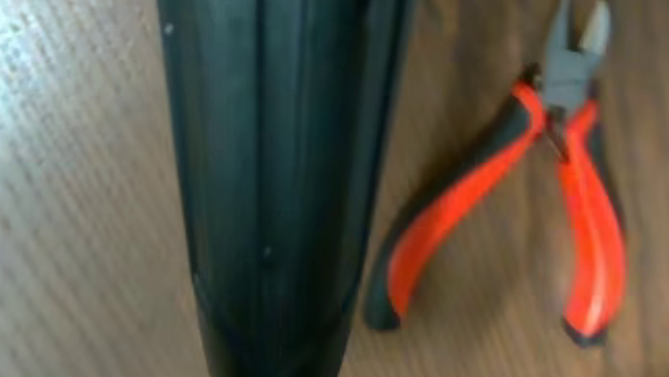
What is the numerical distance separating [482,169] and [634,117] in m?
0.054

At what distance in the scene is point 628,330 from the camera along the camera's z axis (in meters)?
0.237

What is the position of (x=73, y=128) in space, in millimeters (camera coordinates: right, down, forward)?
(-70, -16, 176)

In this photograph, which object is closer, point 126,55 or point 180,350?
point 126,55

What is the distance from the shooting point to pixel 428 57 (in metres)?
0.190

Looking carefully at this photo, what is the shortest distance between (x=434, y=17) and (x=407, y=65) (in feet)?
0.047

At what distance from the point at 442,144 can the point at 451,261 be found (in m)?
0.038

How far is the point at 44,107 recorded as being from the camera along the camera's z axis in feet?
0.568

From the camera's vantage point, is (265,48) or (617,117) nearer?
(265,48)

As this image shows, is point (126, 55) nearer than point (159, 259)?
Yes

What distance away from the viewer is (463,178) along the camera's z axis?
19.4cm

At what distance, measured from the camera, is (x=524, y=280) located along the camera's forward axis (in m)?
0.222

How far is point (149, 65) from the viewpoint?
0.574 ft

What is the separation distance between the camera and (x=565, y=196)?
0.213 meters

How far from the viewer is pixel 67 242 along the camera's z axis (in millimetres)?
187

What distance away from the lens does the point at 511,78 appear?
0.197m

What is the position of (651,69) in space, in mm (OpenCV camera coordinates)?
(92, -34, 205)

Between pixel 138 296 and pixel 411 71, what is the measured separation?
102 millimetres

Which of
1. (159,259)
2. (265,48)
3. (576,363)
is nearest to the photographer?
(265,48)

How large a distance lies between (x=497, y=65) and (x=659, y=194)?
72mm

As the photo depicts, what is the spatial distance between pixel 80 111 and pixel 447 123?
4.02 inches

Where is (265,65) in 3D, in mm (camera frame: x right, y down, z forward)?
(-6, -10, 56)

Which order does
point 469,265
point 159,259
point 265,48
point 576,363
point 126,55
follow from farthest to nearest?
point 576,363, point 469,265, point 159,259, point 126,55, point 265,48
